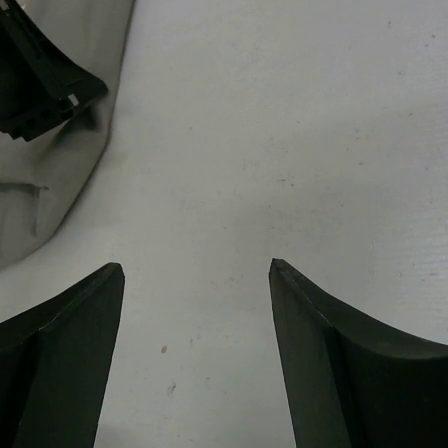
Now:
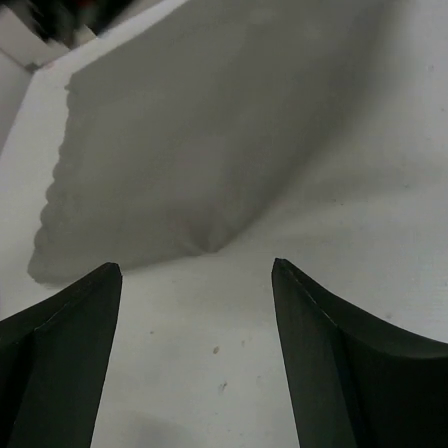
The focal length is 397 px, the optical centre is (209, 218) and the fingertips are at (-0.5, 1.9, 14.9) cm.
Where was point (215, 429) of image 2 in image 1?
[165, 434]
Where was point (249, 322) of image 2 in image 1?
[197, 319]
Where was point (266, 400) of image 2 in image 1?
[215, 403]
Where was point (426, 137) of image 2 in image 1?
[382, 105]
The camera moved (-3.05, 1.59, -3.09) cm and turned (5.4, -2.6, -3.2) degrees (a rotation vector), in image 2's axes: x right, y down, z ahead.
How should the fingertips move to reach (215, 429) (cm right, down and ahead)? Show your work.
Match in image 1: (165, 434)
Lens distortion: small
Without the rotation = (165, 434) rotated by (-5.4, 2.6, 3.2) degrees = (167, 482)
Disparity in y = 482 - 429 = 53 px
Pixels from centre = 482 - 218 = 264 px
Depth = (focal length * move down - pixels from centre * move ahead) / disparity = (397 * 1.59 - 264 * (-3.09)) / 53 = (631.23 - (-815.76)) / 53 = 1446.99 / 53 = 27.3 cm
Right of the camera = (x - centre x) * depth / focal length = (215 - 209) * 27.3 / 397 = 0.4 cm
Down from the camera = (y - centre y) * depth / focal length = (429 - 218) * 27.3 / 397 = 14.5 cm
From the fingertips = (right, down, depth) - fingertips = (0.4, 14.5, 27.3) - (-0.5, 1.9, 14.9) = (0.9, 12.6, 12.4) cm
If I closed now, would that point be between the fingertips? no
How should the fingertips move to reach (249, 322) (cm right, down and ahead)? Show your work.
Match in image 1: (197, 319)
Lens distortion: small
Without the rotation = (197, 319) rotated by (-5.4, 2.6, 3.2) degrees = (208, 359)
Disparity in x = 208 - 249 = -41 px
Pixels from centre = 208 - 209 = -1 px
Depth = (focal length * move right - pixels from centre * move ahead) / disparity = (397 * (-3.05) - (-1) * (-3.09)) / (-41) = (-1210.85 - 3.09) / (-41) = -1213.94 / (-41) = 29.6 cm
Right of the camera = (x - centre x) * depth / focal length = (249 - 209) * 29.6 / 397 = 3.0 cm
Down from the camera = (y - centre y) * depth / focal length = (322 - 218) * 29.6 / 397 = 7.8 cm
From the fingertips = (right, down, depth) - fingertips = (3.0, 7.8, 29.6) - (-0.5, 1.9, 14.9) = (3.5, 5.9, 14.7) cm
If I closed now, would that point be between the fingertips? no
